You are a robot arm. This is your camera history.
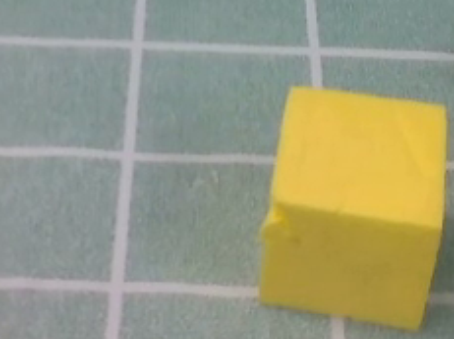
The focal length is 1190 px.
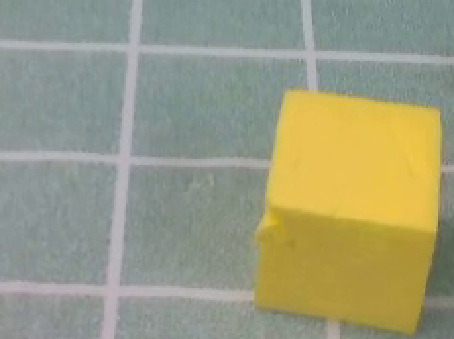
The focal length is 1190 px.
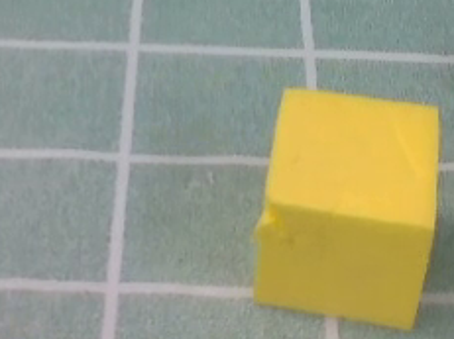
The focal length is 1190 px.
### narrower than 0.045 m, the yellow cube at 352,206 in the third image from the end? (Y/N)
Y

